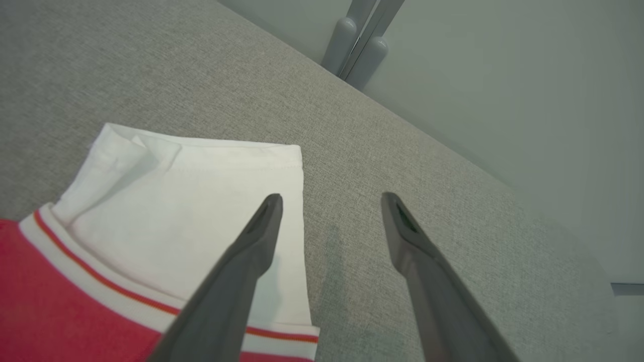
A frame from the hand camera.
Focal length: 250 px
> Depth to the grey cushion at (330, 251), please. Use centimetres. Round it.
around 17 centimeters
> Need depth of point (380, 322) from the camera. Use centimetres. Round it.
around 17 centimeters
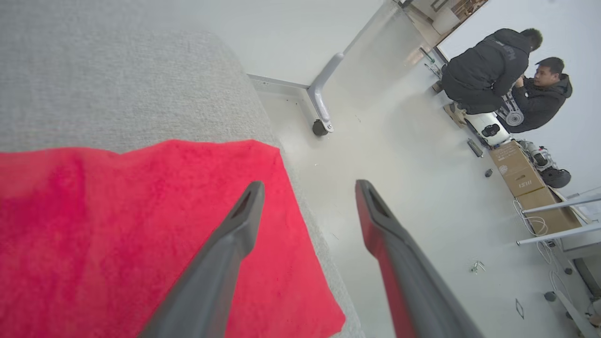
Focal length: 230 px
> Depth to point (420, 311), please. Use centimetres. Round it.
around 6 centimeters
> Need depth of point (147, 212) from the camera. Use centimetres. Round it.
around 12 centimeters
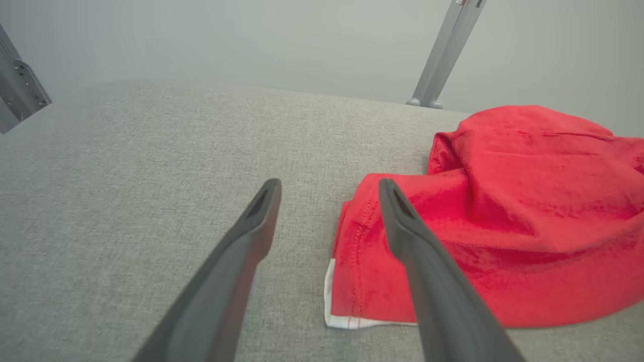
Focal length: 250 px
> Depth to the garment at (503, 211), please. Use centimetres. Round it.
around 17 centimeters
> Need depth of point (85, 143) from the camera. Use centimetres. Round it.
around 21 centimeters
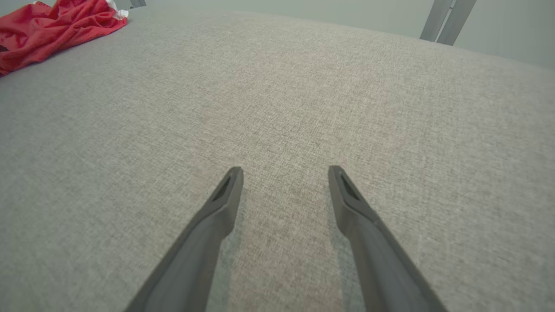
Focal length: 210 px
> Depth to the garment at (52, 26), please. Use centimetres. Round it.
around 25 centimeters
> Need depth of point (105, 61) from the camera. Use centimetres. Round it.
around 23 centimeters
